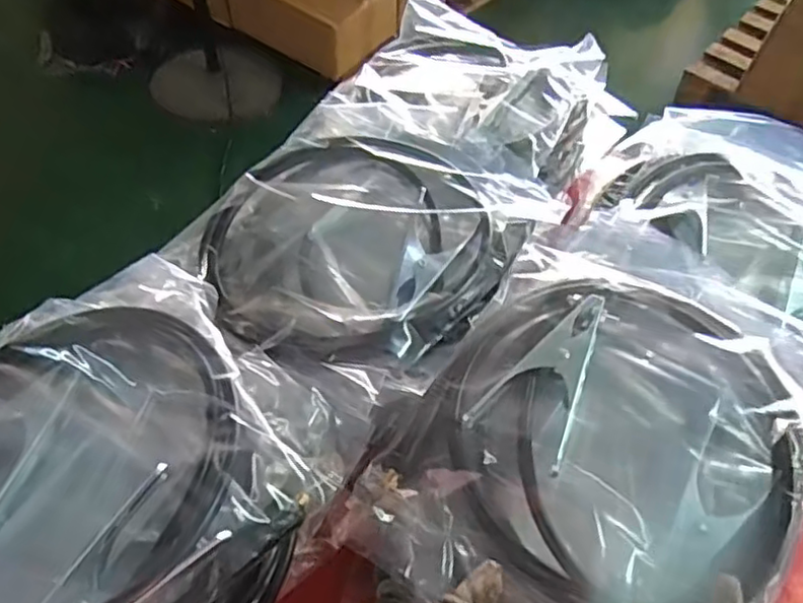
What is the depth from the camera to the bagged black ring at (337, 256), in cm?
55.7
